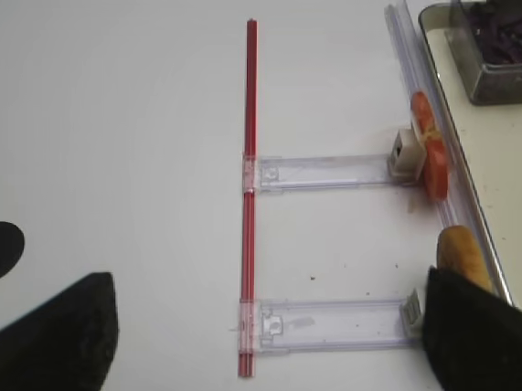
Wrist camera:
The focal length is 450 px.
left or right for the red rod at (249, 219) Left.
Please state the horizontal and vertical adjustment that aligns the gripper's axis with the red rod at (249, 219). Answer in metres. 0.015 metres to the left and 0.086 metres down.
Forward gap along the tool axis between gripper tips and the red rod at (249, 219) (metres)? ~0.247 metres.
